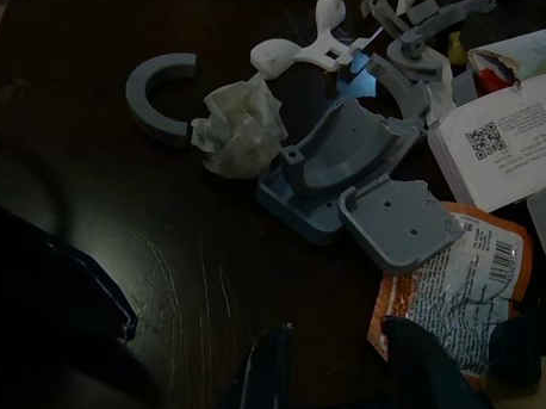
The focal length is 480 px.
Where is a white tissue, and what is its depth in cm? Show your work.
Pixel: (241, 135)
Endpoints: (218, 88), (261, 170)
Size in the image = sqrt((261 - 218)^2 + (170 - 88)^2) = 93 px
Real size: about 4.3 cm
Depth = focal length * real size / size in the image = 480 * 4.3 / 93 = 22.2 cm
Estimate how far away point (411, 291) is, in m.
0.21
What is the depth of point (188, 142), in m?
0.25
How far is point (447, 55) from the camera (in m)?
0.32
